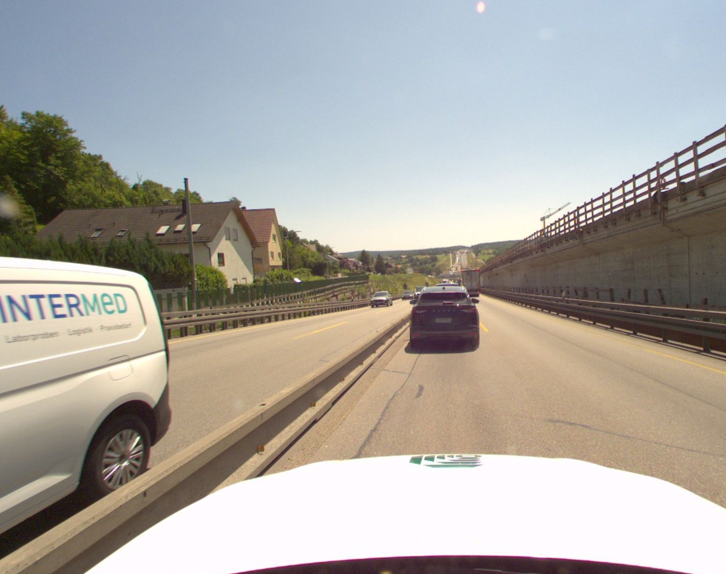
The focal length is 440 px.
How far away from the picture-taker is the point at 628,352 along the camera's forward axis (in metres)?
9.13

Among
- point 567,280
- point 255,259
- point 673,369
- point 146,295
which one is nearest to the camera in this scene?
point 146,295

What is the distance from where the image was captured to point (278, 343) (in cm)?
1391

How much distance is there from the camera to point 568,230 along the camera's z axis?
26.8 m

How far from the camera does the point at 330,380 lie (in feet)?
21.7

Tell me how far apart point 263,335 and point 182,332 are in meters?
12.7

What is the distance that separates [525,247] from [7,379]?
4476cm

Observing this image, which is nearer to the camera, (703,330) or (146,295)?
(146,295)

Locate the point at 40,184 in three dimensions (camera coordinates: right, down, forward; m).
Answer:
(-39.73, -12.88, 64.23)

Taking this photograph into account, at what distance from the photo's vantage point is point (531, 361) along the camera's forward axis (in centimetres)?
853

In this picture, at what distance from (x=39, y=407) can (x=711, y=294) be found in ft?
58.9

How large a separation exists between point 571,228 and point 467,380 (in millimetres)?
23565

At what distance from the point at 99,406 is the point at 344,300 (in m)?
41.5

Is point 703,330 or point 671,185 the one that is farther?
point 671,185

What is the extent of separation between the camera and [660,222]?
1538 cm

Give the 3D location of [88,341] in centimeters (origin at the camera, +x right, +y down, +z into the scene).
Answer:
(-183, 37, 342)

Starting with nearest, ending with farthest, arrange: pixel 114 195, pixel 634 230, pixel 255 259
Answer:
pixel 634 230 → pixel 255 259 → pixel 114 195

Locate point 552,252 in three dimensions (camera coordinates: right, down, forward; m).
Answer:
(14.92, -2.72, 32.64)

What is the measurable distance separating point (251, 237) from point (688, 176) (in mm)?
49063

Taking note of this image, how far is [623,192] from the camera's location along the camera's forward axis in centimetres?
1805

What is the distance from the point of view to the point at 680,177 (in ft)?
44.5

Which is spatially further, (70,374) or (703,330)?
(703,330)

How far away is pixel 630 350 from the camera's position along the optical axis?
938 centimetres
